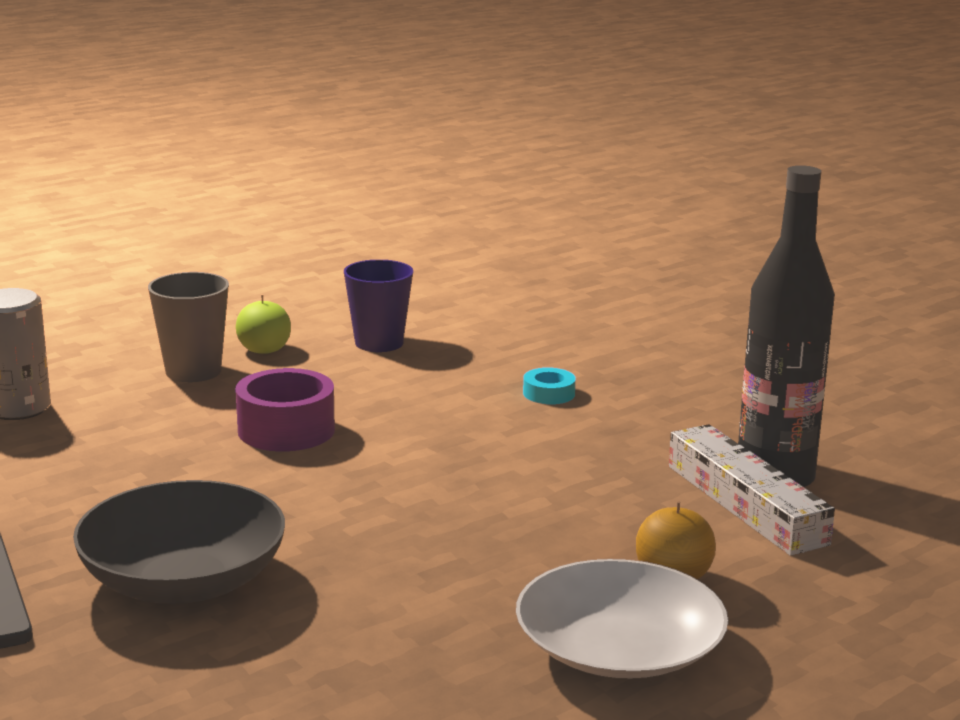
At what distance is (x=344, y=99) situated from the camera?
295.5cm

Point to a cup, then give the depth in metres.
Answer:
(378,302), 1.782 metres

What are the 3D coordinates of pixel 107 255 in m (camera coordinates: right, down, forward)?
(-0.491, -0.138, 2.113)

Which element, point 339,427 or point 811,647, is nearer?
point 811,647

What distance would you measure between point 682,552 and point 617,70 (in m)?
2.054

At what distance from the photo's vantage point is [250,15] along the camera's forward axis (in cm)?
371.8

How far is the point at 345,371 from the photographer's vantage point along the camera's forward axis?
5.779ft

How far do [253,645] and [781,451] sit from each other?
53.8 cm

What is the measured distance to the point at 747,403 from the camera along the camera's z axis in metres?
1.504

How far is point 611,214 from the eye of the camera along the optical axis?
2.317 m

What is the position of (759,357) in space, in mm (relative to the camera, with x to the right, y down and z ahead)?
(258, -2, 1475)

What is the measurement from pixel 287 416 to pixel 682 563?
444 mm

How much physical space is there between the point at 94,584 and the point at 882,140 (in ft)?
5.964

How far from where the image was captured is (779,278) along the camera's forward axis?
144.7cm

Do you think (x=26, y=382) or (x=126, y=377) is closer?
(x=26, y=382)

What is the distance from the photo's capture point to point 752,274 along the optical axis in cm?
208.2

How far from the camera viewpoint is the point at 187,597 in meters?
1.266

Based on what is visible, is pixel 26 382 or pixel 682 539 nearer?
pixel 682 539
